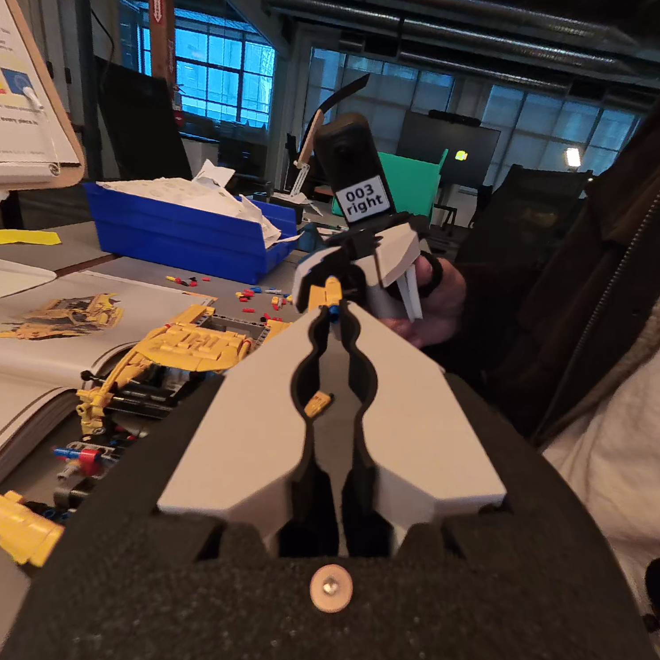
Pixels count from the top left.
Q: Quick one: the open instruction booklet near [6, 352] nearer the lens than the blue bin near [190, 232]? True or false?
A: True.
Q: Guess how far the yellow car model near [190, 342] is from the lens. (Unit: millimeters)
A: ~270 millimeters.
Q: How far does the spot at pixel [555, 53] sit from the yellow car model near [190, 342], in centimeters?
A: ~675.3 centimeters.
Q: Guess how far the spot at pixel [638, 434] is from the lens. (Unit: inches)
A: ~7.8 inches.
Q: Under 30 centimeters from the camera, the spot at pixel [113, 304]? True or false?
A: False.
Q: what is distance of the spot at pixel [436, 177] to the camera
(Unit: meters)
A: ~1.363 meters.
